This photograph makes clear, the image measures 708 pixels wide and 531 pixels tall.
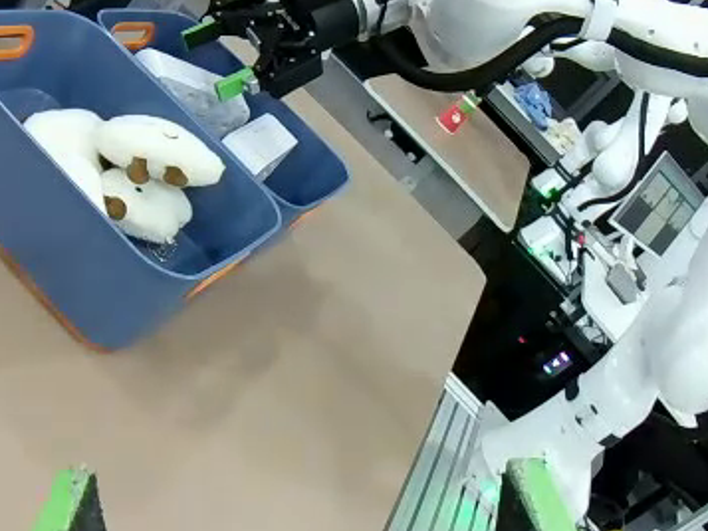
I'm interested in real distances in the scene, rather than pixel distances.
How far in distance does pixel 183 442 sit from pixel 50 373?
10.4 cm

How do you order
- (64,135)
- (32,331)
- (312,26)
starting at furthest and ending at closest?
(312,26)
(64,135)
(32,331)

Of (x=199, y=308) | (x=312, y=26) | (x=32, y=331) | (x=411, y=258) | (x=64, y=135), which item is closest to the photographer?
(x=32, y=331)

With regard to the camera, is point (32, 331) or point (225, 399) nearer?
point (32, 331)

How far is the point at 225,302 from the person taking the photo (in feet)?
2.041

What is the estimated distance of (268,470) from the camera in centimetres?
51.6

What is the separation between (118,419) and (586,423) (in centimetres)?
70.7

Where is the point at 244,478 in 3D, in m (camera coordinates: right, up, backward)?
(-0.077, -0.152, -0.493)

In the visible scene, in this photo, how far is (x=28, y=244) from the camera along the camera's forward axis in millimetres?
451

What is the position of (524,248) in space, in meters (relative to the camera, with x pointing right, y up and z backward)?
(0.490, 0.050, -2.026)

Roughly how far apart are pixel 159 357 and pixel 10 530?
197mm

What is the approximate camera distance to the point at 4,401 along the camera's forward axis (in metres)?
0.392

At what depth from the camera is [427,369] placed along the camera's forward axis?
0.805 meters

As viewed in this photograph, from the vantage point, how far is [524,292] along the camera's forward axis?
208.5 centimetres

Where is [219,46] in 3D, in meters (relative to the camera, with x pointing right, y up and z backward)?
(-0.152, 0.252, -0.787)

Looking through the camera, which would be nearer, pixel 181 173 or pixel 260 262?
pixel 181 173

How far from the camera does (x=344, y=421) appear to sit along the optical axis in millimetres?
628

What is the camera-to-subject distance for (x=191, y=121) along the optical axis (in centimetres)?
60.0

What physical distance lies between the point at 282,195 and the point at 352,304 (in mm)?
148

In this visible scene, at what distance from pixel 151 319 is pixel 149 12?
0.409 m

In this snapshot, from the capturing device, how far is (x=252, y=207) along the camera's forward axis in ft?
1.978

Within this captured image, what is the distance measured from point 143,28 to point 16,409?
47.9 cm
